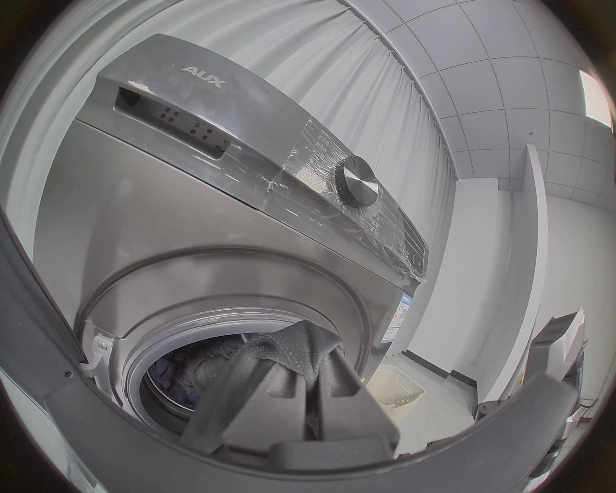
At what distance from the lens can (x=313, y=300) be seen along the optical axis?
0.651 feet

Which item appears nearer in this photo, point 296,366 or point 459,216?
point 296,366

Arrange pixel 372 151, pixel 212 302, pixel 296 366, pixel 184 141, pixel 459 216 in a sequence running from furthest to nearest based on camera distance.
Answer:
pixel 459 216 → pixel 372 151 → pixel 212 302 → pixel 184 141 → pixel 296 366

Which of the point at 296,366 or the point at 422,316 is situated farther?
the point at 422,316

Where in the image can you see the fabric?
(292, 350)

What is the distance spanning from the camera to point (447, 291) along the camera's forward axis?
1771 millimetres

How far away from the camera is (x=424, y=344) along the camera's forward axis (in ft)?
5.635

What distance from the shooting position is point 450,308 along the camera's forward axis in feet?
5.434

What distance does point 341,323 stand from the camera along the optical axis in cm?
23.0

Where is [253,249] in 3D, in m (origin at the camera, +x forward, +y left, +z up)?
(0.145, 0.049, -0.004)

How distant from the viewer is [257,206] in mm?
137

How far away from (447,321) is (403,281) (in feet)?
7.477

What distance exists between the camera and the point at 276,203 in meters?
0.145

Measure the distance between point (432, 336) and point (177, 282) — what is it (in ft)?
8.572

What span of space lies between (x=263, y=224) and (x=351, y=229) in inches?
4.00

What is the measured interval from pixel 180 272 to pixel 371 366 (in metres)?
0.387

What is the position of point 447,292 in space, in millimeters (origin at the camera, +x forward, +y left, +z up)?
(1771, -1850, -626)

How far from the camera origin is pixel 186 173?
0.345ft
